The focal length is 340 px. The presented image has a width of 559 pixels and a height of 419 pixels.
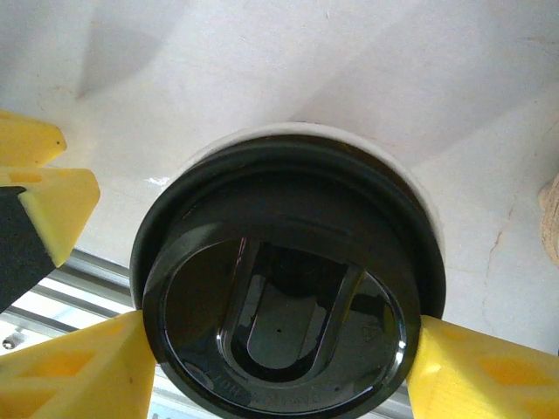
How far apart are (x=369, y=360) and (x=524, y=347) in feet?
0.113

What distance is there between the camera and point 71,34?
18.7 cm

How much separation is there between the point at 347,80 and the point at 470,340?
0.143 metres

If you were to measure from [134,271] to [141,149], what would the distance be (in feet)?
0.429

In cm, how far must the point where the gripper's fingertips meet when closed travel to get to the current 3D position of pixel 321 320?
1.4

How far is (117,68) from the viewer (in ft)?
0.626

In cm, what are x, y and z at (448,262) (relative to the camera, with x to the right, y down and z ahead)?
(10.6, 3.3, 21.3)

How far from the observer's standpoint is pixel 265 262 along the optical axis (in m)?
0.081

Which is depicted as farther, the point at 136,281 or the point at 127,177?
the point at 127,177

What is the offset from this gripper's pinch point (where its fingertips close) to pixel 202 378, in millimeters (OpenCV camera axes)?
(-22, 13, 0)

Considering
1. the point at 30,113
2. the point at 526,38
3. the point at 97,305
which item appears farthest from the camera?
the point at 97,305

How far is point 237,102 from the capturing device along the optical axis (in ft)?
0.626

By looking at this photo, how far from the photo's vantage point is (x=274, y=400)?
0.312ft

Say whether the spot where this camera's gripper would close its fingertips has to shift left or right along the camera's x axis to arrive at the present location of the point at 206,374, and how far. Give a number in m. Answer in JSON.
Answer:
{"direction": "left", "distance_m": 0.021}

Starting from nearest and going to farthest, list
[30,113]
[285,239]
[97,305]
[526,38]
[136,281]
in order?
1. [285,239]
2. [136,281]
3. [526,38]
4. [30,113]
5. [97,305]

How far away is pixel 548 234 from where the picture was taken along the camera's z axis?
0.521 ft

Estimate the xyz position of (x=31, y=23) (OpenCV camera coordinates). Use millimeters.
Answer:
(-135, -102, 187)

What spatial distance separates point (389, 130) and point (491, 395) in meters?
0.152

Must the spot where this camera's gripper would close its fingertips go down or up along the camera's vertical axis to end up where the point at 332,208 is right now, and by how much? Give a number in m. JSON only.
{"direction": "up", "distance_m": 0.034}

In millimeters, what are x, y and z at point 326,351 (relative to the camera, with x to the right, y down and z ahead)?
(12, 36, 88)

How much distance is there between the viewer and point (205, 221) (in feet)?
0.255

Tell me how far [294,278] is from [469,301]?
0.189 m

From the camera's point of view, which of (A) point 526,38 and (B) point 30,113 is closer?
(A) point 526,38

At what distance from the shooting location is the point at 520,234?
0.201 meters

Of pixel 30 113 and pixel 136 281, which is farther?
pixel 30 113

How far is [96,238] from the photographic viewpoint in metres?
0.235

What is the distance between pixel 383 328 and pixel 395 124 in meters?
0.132
